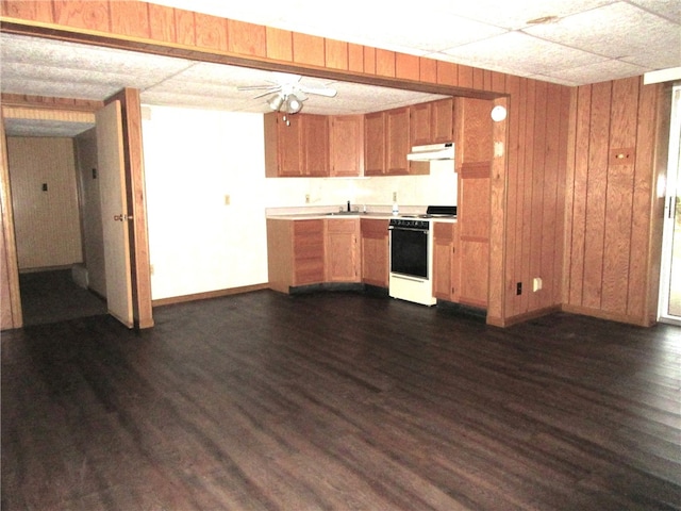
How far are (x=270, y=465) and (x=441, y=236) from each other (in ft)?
11.7

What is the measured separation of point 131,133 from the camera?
4.61 meters

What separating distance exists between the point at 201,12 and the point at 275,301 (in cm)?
384

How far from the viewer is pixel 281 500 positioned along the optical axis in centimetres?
216

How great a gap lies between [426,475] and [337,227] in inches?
173

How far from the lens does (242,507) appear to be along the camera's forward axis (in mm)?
2123

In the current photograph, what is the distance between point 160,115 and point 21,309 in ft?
8.93

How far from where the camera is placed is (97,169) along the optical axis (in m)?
5.94

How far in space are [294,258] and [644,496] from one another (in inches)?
183

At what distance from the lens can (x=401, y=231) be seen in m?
5.88

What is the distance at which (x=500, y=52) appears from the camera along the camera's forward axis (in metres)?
3.65

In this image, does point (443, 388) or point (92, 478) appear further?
point (443, 388)

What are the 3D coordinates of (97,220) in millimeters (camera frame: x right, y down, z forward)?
(-3118, -444, 6215)

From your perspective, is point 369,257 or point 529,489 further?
point 369,257

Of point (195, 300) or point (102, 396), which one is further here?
point (195, 300)

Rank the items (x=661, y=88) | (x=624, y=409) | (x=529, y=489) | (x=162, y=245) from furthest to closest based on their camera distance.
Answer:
(x=162, y=245) → (x=661, y=88) → (x=624, y=409) → (x=529, y=489)

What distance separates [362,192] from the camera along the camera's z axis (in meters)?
7.28

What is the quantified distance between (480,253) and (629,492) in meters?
3.05

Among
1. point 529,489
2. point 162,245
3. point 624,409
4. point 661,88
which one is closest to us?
point 529,489

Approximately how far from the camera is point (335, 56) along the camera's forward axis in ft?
10.6

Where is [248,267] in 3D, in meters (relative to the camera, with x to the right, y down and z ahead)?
(-1.26, 0.17, 6.63)

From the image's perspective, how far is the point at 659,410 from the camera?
117 inches

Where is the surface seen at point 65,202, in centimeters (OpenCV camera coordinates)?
(-486, -93, 857)
